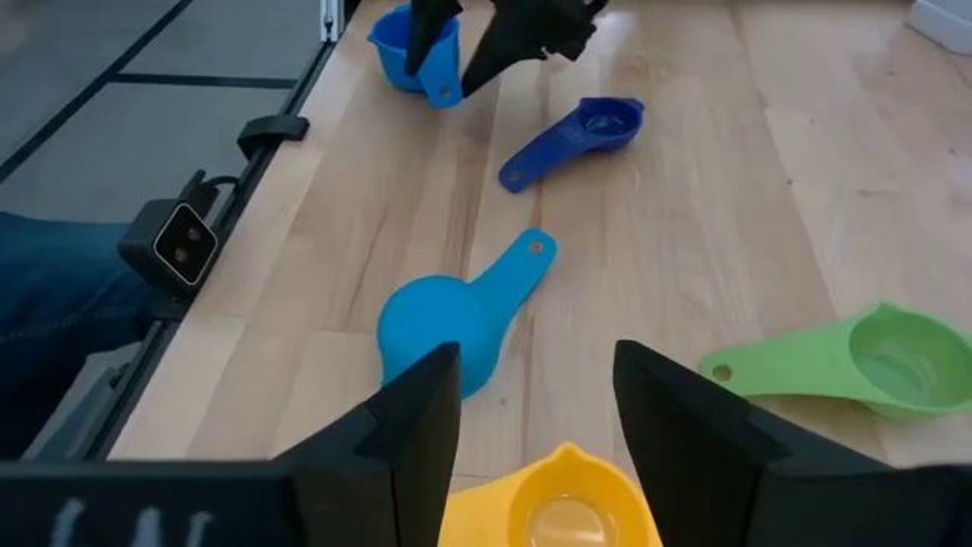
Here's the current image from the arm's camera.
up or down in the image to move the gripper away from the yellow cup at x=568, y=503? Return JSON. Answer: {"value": "up"}
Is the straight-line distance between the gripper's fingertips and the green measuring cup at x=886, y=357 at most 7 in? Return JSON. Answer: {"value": false}
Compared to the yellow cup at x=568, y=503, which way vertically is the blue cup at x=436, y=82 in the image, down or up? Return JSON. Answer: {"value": "up"}
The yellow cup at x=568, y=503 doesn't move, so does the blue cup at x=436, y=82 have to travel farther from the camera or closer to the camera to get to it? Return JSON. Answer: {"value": "closer"}
